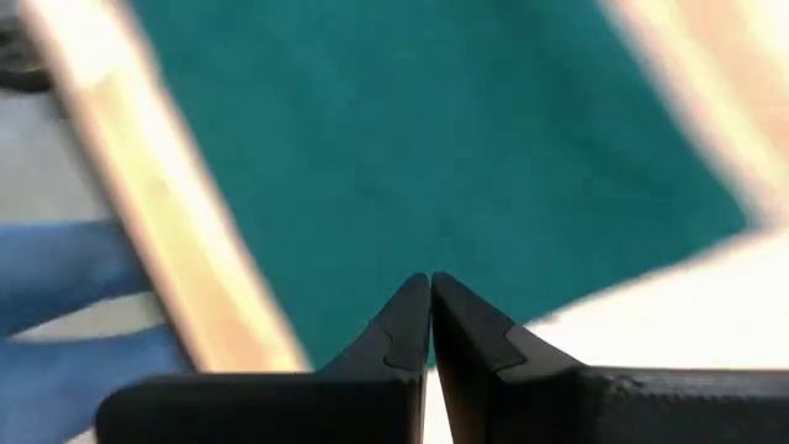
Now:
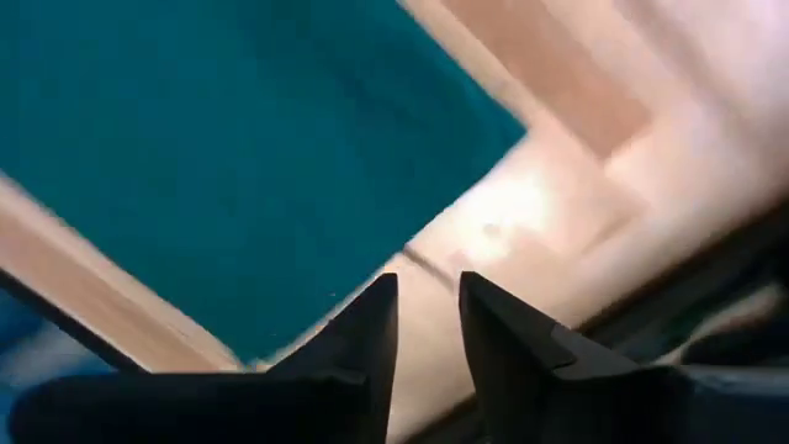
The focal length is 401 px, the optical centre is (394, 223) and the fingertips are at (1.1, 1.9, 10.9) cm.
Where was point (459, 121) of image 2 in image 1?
[683, 189]
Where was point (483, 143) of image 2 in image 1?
[707, 217]
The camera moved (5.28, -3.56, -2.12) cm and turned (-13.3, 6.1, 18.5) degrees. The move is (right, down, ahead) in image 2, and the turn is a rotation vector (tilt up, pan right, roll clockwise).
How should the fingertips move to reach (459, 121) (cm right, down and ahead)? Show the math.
Same point in image 1: (683, 189)
Lens distortion: small
With the camera's turn undone = (683, 189) rotated by (13.3, -6.1, -18.5) degrees = (601, 13)
Disparity in x = 601 - 459 = 142 px
Pixels from centre = 601 - 394 = 207 px
Depth = (focal length * move right - pixels from centre * move ahead) / disparity = (401 * 5.28 - 207 * (-2.12)) / 142 = (2117.28 - (-438.84)) / 142 = 2556.12 / 142 = 18.0 cm
Right of the camera = (x - centre x) * depth / focal length = (459 - 394) * 18.0 / 401 = 2.9 cm
Down from the camera = (y - centre y) * depth / focal length = (121 - 223) * 18.0 / 401 = -4.6 cm
From the fingertips = (right, down, depth) - fingertips = (2.9, -4.6, 18.0) - (1.1, 1.9, 10.9) = (1.8, -6.5, 7.1) cm
Between the fingers? no
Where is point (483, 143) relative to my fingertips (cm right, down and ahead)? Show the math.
Same point in image 1: (707, 217)
Lens distortion: small
With the camera's turn undone = (707, 217) rotated by (13.3, -6.1, -18.5) degrees = (627, 35)
Disparity in x = 627 - 483 = 144 px
Pixels from centre = 627 - 394 = 233 px
Depth = (focal length * move right - pixels from centre * move ahead) / disparity = (401 * 5.28 - 233 * (-2.12)) / 144 = (2117.28 - (-493.96)) / 144 = 2611.24 / 144 = 18.1 cm
Right of the camera = (x - centre x) * depth / focal length = (483 - 394) * 18.1 / 401 = 4.0 cm
Down from the camera = (y - centre y) * depth / focal length = (143 - 223) * 18.1 / 401 = -3.6 cm
From the fingertips = (right, down, depth) - fingertips = (4.0, -3.6, 18.1) - (1.1, 1.9, 10.9) = (2.9, -5.5, 7.2) cm
Between the fingers? no
